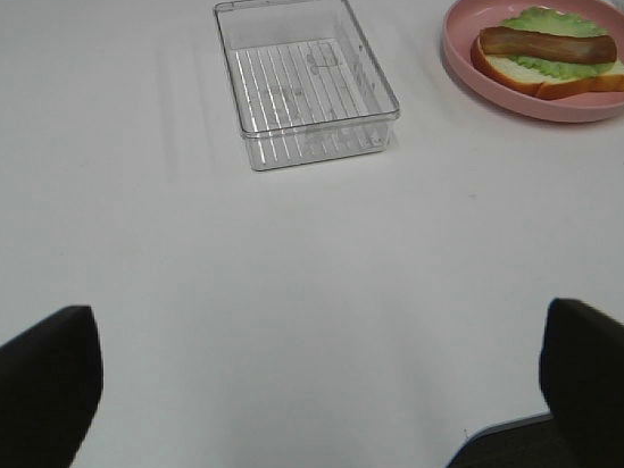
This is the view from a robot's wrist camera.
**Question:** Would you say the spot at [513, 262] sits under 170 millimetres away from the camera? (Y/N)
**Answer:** N

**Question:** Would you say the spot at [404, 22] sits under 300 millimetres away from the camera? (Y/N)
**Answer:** N

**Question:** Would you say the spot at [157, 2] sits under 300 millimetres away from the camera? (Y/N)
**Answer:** N

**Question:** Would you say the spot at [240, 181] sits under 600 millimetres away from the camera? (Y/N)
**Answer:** Y

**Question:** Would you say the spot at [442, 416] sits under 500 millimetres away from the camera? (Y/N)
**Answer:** Y

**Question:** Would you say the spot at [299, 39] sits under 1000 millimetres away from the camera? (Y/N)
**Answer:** Y

